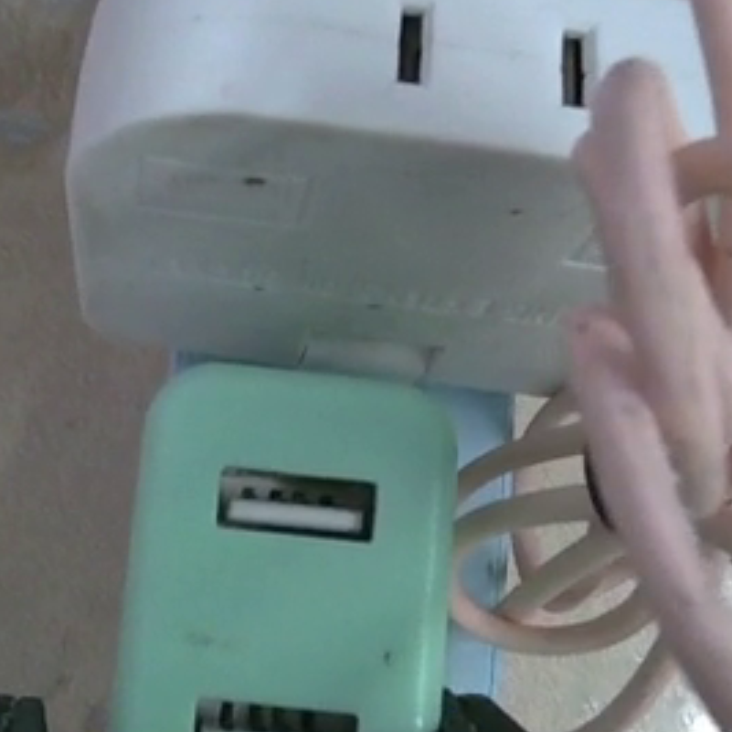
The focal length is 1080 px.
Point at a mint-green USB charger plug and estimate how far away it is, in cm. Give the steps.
Position in the image: (291, 522)
Opposite edges: (123, 610), (445, 645)
Size in pixels = sqrt((445 - 123)**2 + (645 - 610)**2) = 324 px
Physical size ~ 2.6 cm
Depth = focal length * physical size / size in pixels = 1080 * 2.6 / 324 = 8.7 cm
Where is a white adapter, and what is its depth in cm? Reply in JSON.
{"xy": [322, 138], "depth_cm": 7.9}
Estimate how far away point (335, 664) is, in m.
0.085
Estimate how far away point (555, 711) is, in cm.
15.5
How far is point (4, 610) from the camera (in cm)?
15.2
